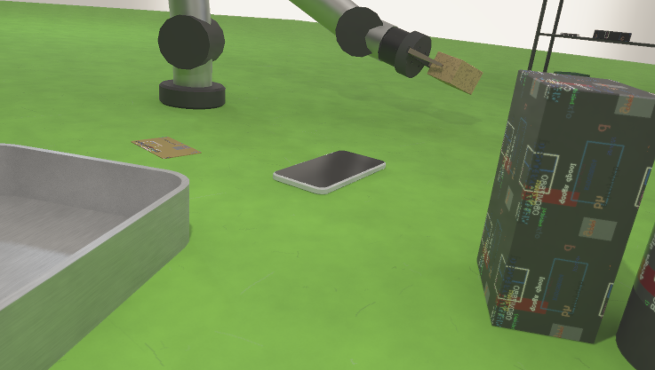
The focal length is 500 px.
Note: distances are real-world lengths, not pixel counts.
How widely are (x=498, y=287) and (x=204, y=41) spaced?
0.667 metres

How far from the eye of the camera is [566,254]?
0.306m

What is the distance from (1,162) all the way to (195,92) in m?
0.444

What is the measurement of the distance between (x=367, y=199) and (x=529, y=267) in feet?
0.778

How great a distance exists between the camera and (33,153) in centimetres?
42.8

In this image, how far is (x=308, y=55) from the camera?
1998 millimetres

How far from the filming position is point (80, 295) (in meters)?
0.272

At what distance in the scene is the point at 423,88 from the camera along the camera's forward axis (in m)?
1.397

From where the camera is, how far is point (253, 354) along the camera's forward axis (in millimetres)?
282

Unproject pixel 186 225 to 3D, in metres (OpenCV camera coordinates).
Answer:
(-0.111, 0.032, 0.389)

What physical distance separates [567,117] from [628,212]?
0.069m

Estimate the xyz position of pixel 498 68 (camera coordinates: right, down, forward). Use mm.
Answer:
(765, -523, 2238)

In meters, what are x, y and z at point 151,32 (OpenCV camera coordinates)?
(-0.837, -0.727, 2.356)

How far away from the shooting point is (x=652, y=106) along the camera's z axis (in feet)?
0.891

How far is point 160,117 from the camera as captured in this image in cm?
78.7

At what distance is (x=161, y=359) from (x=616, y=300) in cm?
32.8

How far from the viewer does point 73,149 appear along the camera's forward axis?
595 millimetres
